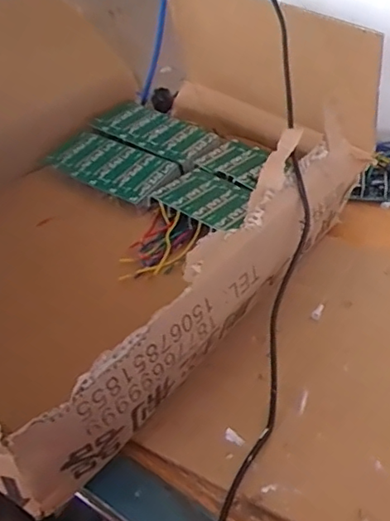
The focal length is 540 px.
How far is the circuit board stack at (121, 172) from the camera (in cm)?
66.9
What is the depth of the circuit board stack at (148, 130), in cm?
72.3
